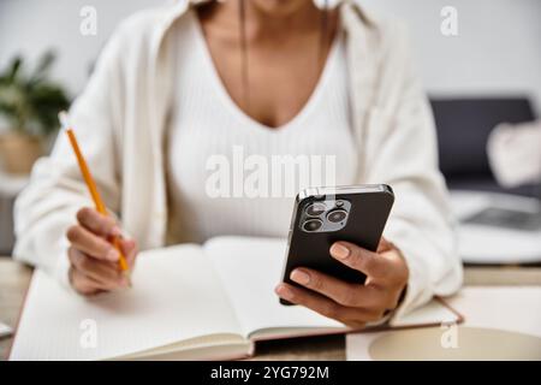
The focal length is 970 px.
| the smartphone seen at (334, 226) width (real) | 8.2 cm |
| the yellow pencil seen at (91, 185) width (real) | 0.7 cm |
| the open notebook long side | 36.5 cm |
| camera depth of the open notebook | 83.4 cm |
